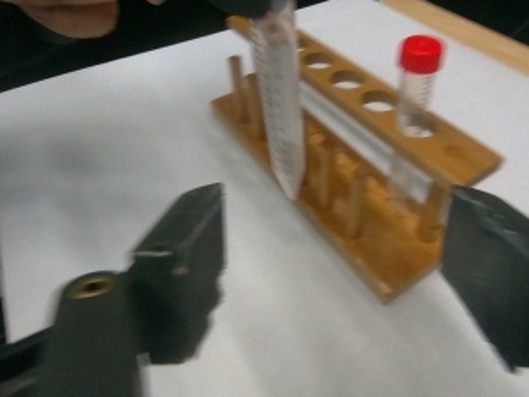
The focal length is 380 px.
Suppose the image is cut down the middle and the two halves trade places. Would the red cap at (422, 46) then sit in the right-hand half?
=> no
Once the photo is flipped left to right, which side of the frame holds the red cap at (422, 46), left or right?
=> left
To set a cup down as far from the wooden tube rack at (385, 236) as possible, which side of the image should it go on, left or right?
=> left
